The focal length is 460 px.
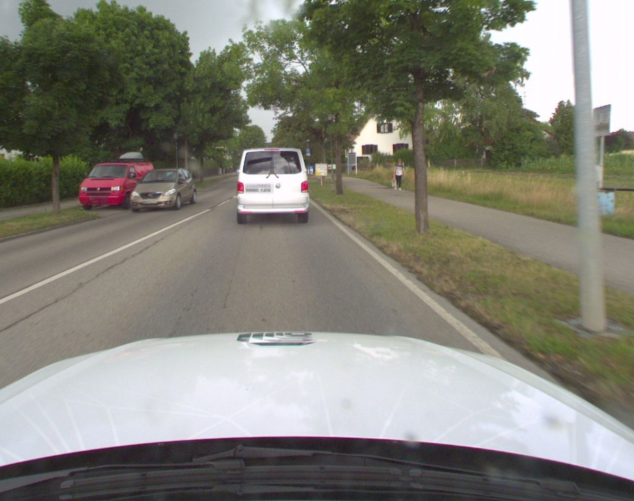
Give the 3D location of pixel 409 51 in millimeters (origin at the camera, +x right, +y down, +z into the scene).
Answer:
(1632, -3471, 7859)

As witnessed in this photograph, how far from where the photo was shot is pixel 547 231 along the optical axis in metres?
10.5

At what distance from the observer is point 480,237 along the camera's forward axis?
9242mm

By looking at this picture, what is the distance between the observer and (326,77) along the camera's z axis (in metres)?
17.7

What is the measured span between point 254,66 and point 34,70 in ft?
30.7

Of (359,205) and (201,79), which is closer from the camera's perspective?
(359,205)

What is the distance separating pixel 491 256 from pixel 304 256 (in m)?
2.91

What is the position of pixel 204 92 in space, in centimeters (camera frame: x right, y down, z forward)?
(-800, -1089, 3042)

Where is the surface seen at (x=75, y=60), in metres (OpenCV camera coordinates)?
(-6.71, -5.10, 11.32)

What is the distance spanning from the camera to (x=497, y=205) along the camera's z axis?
1543 cm

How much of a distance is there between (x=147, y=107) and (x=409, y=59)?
2638cm

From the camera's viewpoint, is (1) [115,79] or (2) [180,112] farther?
(2) [180,112]

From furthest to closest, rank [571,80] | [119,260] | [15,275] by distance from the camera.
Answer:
[119,260] → [15,275] → [571,80]

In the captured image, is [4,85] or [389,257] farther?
[4,85]

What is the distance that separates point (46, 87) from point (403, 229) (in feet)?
35.1

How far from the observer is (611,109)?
35.6 ft

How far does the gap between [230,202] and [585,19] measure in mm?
16258

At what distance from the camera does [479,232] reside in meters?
10.3

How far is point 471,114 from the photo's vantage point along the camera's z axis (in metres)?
50.9

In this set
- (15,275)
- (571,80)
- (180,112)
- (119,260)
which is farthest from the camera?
(180,112)

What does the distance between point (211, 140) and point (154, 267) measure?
35.7m

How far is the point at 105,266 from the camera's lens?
7101 millimetres

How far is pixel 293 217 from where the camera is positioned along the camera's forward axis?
11095 millimetres
